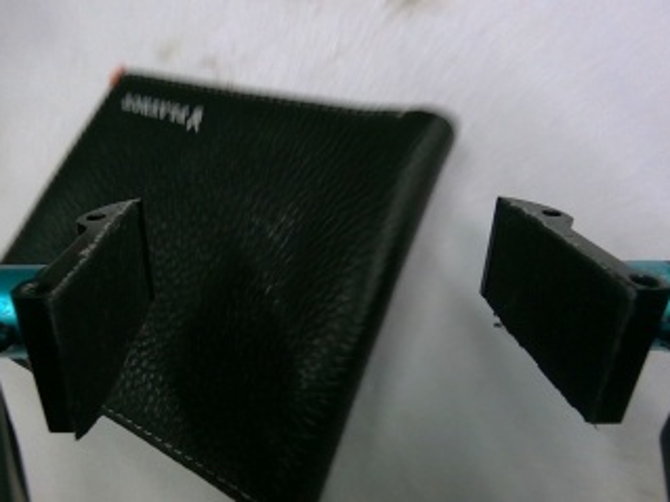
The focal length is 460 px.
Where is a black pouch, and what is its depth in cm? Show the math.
Location: (282, 183)
Edges: (140, 434), (266, 98)
Size in the image = √((266 - 140)² + (434 - 98)²) = 359 px
Actual size ≈ 9.2 cm
Depth = focal length × actual size / size in the image = 460 × 9.2 / 359 = 11.8 cm
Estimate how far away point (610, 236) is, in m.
0.101
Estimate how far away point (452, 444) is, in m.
0.096
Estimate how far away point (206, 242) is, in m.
0.116
